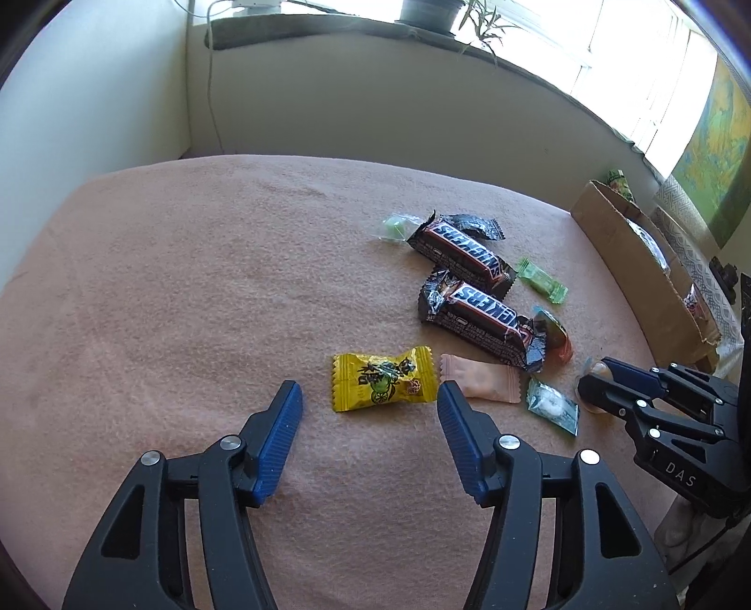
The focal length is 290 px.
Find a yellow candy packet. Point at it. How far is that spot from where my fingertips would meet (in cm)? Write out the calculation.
Where the fingertips would meet: at (369, 387), depth ≈ 13.1 cm
Yellow candy packet: at (366, 380), depth ≈ 12.5 cm
Forward = object depth − fingertip depth = 12.5 − 13.1 = -0.6 cm
Right of the fingertips ≈ -0.1 cm
Down from the fingertips ≈ -0.5 cm
Total distance = √(forward² + right² + down²) = √((-0.6)² + (-0.1)² + (-0.5)²) = 0.8 cm
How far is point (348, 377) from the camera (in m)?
0.127
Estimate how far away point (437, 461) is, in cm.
11.3
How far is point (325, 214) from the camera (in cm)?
20.1
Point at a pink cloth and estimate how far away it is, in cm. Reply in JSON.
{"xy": [160, 310], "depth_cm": 13.1}
